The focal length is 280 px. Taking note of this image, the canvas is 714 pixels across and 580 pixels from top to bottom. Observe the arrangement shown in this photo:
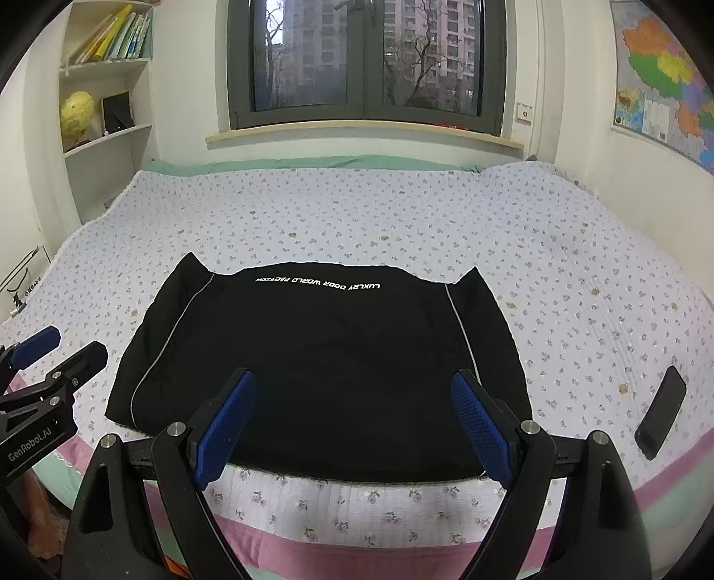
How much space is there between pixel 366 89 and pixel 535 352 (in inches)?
43.48

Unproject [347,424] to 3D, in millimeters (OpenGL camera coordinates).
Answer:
(-8, -122, -247)

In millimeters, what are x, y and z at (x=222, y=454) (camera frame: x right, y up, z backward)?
(-43, -51, -71)

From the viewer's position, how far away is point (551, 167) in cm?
74.4

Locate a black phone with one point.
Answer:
(660, 412)

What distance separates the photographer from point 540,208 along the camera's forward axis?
0.657 meters

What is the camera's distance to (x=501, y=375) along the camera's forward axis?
0.948 feet

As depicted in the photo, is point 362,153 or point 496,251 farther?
point 362,153

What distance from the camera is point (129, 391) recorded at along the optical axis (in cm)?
21.8

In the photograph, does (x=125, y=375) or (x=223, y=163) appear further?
(x=223, y=163)

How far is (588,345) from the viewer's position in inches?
14.68

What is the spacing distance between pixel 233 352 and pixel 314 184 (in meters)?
0.757

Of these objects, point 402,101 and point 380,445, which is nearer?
point 380,445

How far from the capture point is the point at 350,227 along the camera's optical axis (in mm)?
700

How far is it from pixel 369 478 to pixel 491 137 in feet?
3.930

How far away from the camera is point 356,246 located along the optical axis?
0.637 meters

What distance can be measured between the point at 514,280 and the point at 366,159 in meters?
0.757

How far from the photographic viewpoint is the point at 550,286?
0.504 metres
